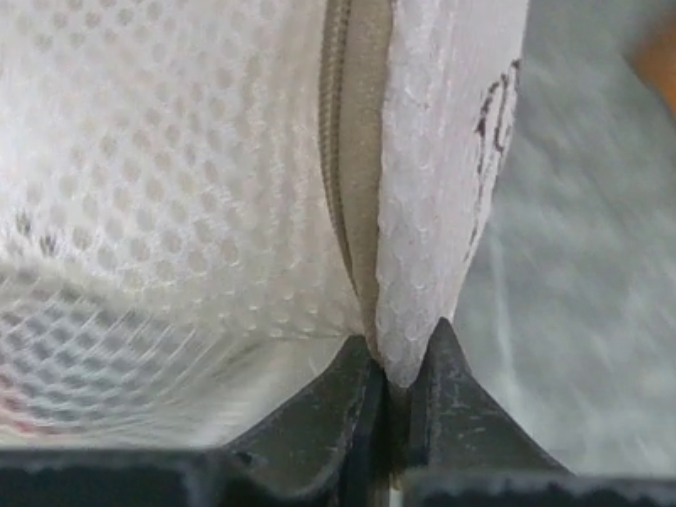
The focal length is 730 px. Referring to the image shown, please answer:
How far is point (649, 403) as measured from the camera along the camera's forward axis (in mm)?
299

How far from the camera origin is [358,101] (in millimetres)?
108

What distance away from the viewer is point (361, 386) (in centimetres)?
10.1

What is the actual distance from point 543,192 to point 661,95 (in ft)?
0.193

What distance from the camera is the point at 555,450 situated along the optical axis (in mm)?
287

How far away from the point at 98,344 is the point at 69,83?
5.2 cm

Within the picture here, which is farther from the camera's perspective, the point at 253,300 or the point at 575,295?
the point at 575,295

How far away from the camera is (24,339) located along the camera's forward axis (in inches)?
6.22

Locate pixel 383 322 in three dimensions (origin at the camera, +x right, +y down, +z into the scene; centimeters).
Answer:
(0.8, 1.1, 11.6)

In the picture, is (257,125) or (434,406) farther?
(257,125)

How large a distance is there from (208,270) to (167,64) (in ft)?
0.133

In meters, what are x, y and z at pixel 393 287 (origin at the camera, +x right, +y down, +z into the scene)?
(0.009, 0.005, 0.113)

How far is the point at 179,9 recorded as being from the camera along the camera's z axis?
0.145 meters

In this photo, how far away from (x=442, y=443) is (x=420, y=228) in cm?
4.0

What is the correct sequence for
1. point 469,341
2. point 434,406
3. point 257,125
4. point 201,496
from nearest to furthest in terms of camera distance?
point 201,496
point 434,406
point 257,125
point 469,341

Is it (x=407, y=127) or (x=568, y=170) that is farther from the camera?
(x=568, y=170)

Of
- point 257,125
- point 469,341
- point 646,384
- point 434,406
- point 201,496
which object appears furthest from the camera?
point 646,384

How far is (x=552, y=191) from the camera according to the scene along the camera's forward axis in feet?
0.896

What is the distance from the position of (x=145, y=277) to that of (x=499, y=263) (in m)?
0.155

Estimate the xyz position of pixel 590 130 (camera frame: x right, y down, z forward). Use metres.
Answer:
(0.100, -0.049, 0.275)

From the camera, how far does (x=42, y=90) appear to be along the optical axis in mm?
151

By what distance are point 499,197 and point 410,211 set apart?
0.164 metres

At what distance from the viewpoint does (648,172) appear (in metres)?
0.286
